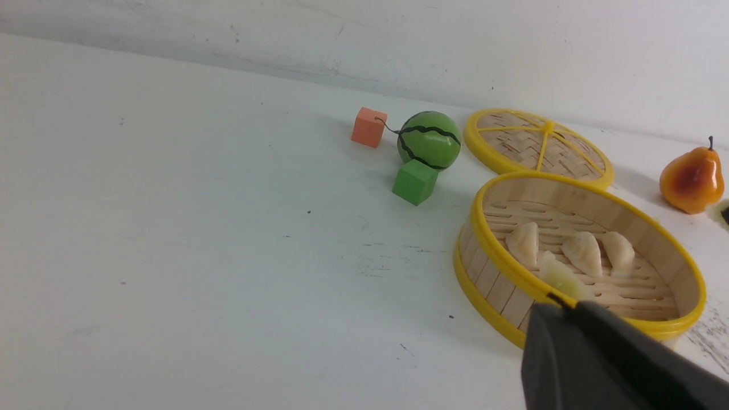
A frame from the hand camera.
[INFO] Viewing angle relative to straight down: 56 deg
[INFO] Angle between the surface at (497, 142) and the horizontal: 9 deg
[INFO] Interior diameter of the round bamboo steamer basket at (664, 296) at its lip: 21 centimeters
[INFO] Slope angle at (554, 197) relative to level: 81 deg
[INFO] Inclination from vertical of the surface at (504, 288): 4 deg
